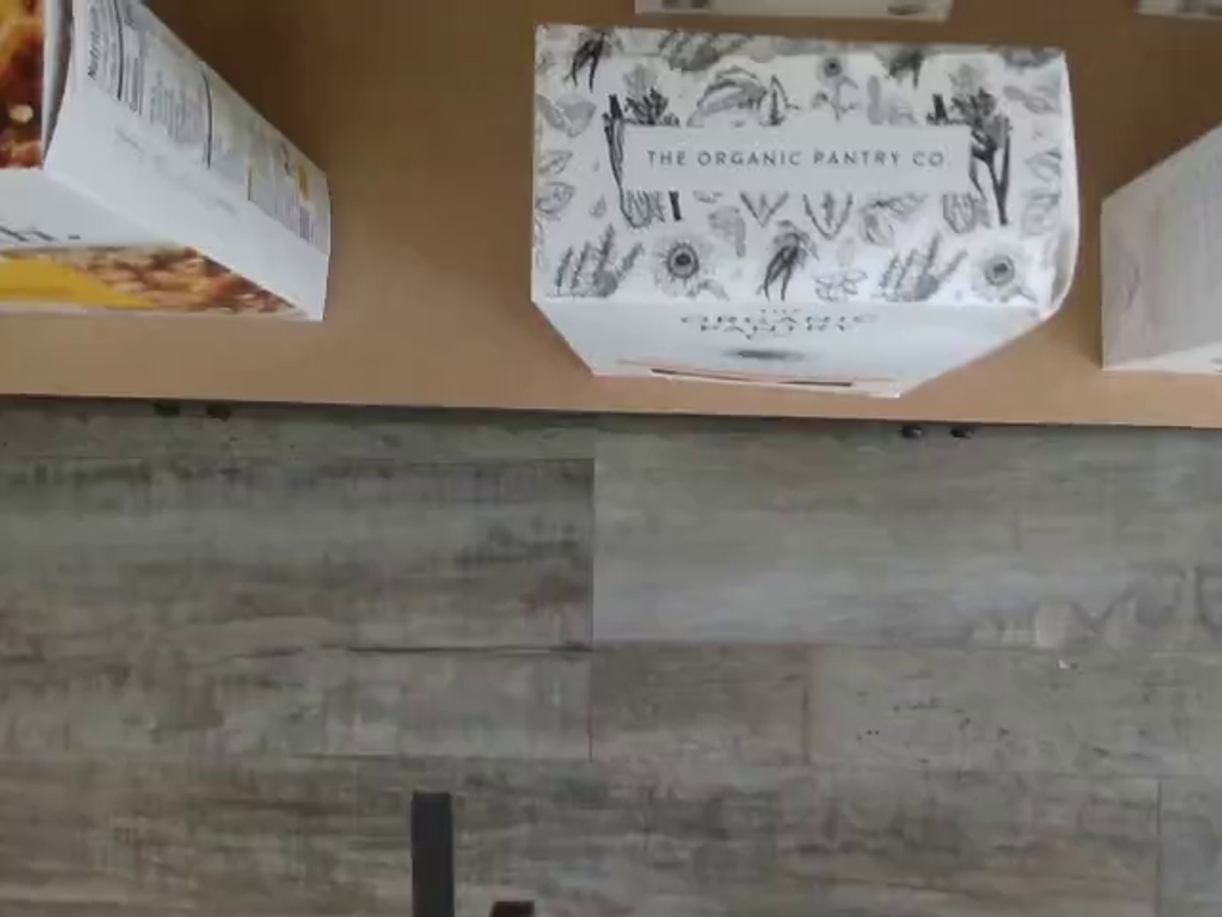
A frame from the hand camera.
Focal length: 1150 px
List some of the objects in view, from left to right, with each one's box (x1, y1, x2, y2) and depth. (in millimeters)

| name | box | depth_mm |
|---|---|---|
| white box | [0, 0, 330, 319] | 290 |
| white box | [533, 25, 1079, 395] | 257 |
| white box | [1102, 128, 1222, 374] | 380 |

